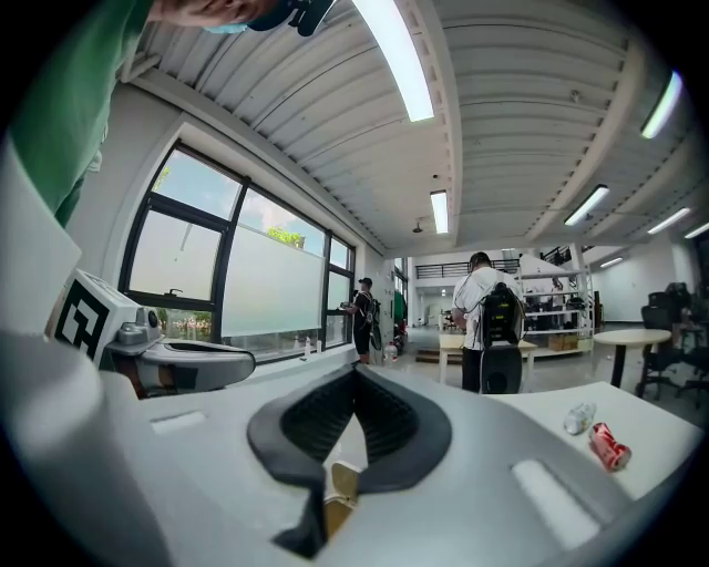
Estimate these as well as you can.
does the point at (339, 258) sit further than 600 centimetres away from the lens
Return JSON.
Answer: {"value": false}
How far away does the point at (459, 168) sit from the point where this was shot? Measure in centimeters. Return JSON.
Answer: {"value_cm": 147}
Report the depth value at the point at (414, 138). Measure in centimeters. Return JSON.
Answer: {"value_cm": 137}
Is the point at (403, 150) at a shallower depth than the point at (443, 172)? Return JSON.
Answer: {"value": true}
